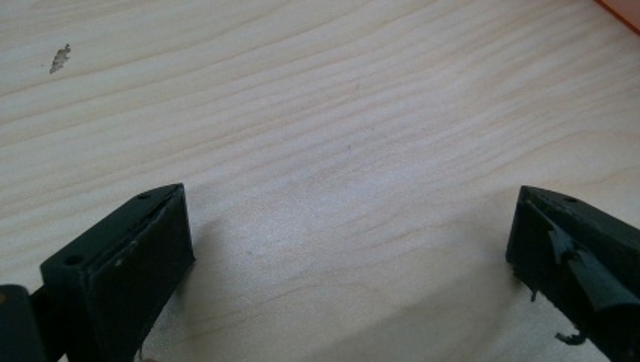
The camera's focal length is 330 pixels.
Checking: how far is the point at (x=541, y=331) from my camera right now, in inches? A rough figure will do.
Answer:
Estimated at 4 inches.
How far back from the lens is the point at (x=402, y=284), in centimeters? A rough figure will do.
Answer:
Approximately 10 centimeters.
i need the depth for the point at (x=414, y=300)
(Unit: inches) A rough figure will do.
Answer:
Roughly 4 inches.
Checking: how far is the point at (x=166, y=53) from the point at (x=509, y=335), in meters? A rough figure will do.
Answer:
Roughly 0.16 meters in a straight line.
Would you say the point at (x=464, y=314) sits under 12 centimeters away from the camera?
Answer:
yep
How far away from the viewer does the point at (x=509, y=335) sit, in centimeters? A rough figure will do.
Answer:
It's roughly 9 centimeters from the lens.
